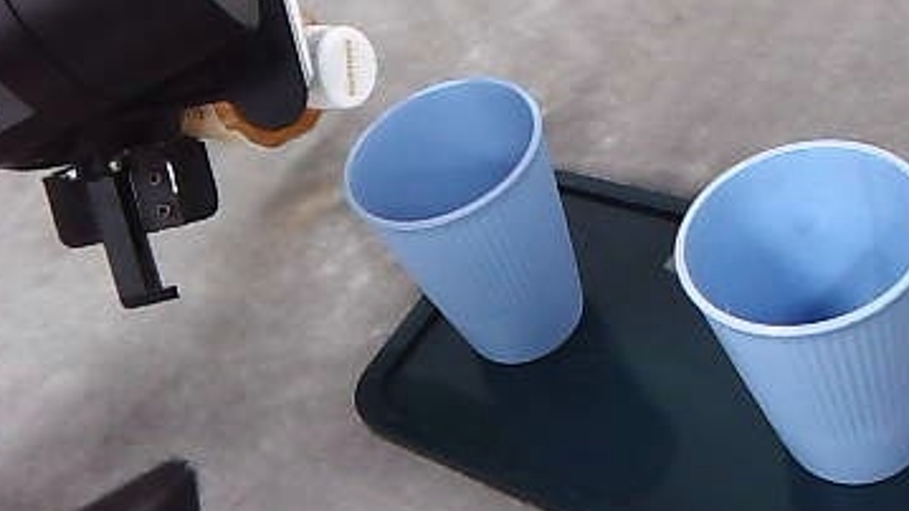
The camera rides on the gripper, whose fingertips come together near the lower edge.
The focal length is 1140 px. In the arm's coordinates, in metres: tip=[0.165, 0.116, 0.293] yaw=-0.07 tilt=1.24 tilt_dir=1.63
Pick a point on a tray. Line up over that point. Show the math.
Tray: pixel (634, 436)
Spot straight below the gripper: below the image
Error right in the image ≈ -0.072 m
Error up in the image ≈ 0.210 m
Image right, in the arm's axes = (cos(yaw), sin(yaw)) = (cos(-0.07), sin(-0.07)) = (0.998, -0.070)
Image up, in the arm's axes = (-sin(yaw), cos(yaw)) = (0.070, 0.998)
Move = error right * image right + error up * image up = -0.072 * (0.998, -0.070) + 0.210 * (0.070, 0.998) = (-0.057, 0.215) m
Goal = tip + move = (0.165, 0.116) + (-0.057, 0.215) = (0.108, 0.331) m
Distance to move = sqrt((-0.057)^2 + 0.215^2) = 0.222 m
Already lined up (within 0.02 m)? 0.222 >= 0.02, so no
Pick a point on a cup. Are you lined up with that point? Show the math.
Cup: pixel (808, 246)
Spot straight below the gripper: below the image
Error right in the image ≈ 0.015 m
Error up in the image ≈ 0.231 m
Image right, in the arm's axes = (cos(yaw), sin(yaw)) = (cos(-0.07), sin(-0.07)) = (0.998, -0.070)
Image up, in the arm's axes = (-sin(yaw), cos(yaw)) = (0.070, 0.998)
Move = error right * image right + error up * image up = 0.015 * (0.998, -0.070) + 0.231 * (0.070, 0.998) = (0.031, 0.229) m
Goal = tip + move = (0.165, 0.116) + (0.031, 0.229) = (0.196, 0.345) m
Distance to move = sqrt(0.031^2 + 0.229^2) = 0.231 m
Lined up (within 0.02 m)? 0.231 >= 0.02, so no
